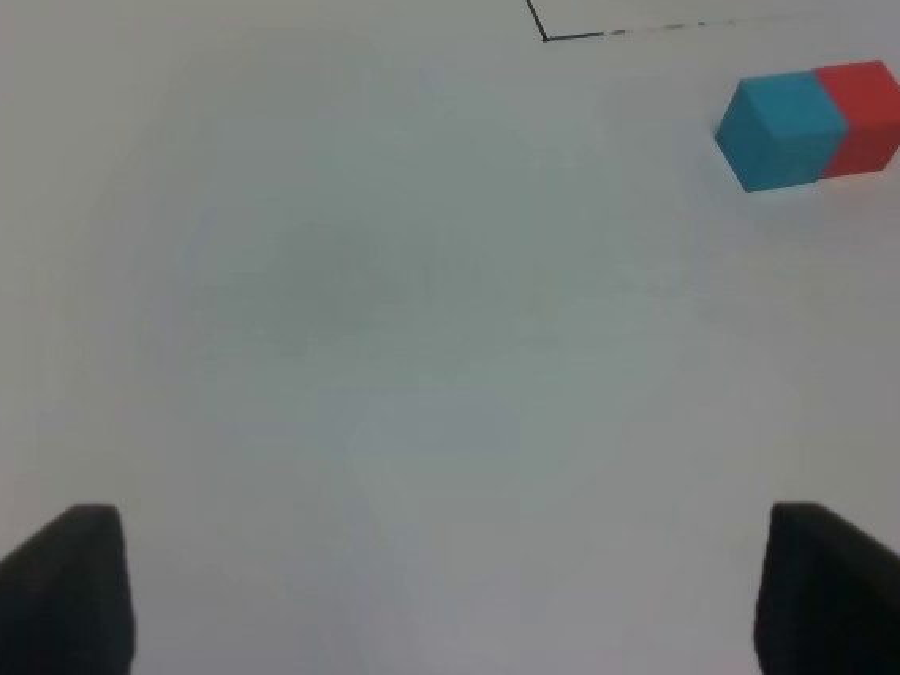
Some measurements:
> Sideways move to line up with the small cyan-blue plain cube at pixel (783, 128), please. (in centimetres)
right by 16 cm
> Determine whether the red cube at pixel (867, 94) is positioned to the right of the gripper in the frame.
yes
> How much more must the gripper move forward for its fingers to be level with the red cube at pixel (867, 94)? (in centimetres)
36 cm
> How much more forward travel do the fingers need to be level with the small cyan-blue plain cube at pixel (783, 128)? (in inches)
13 in
